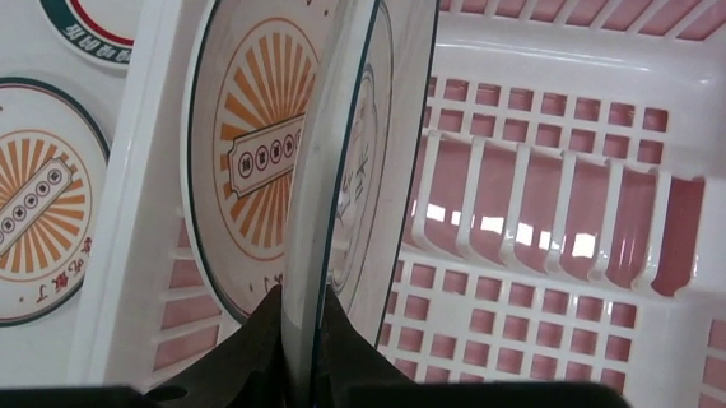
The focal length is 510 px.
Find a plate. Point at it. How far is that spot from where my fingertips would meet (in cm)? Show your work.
Where the fingertips would meet: at (304, 295), depth ≈ 14.9 cm
Plate: at (9, 156), depth ≈ 37.2 cm
Forward = object depth - fingertip depth = 37.2 - 14.9 = 22.3 cm
Right of the fingertips ≈ -22.8 cm
Down from the fingertips ≈ -7.5 cm
Total distance = √(forward² + right² + down²) = √(22.3² + (-22.8)² + (-7.5)²) = 32.8 cm
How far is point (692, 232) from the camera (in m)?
0.25
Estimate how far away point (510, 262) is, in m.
0.30
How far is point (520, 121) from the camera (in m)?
0.31
